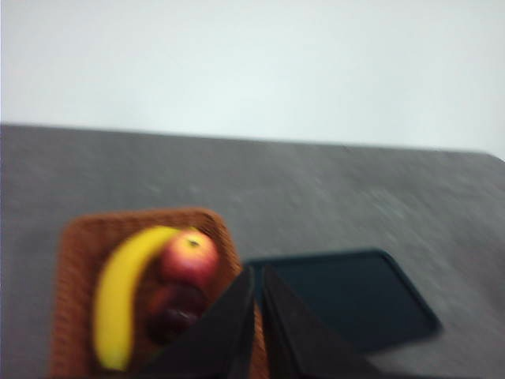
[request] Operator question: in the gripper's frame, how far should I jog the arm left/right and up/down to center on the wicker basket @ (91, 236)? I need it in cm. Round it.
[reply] left: 21 cm; down: 14 cm
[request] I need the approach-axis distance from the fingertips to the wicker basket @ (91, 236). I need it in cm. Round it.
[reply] around 29 cm
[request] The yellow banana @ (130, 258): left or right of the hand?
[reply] left
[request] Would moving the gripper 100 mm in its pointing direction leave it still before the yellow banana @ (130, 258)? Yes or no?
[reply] yes
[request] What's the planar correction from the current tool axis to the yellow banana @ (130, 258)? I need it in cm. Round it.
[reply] left: 15 cm; down: 15 cm
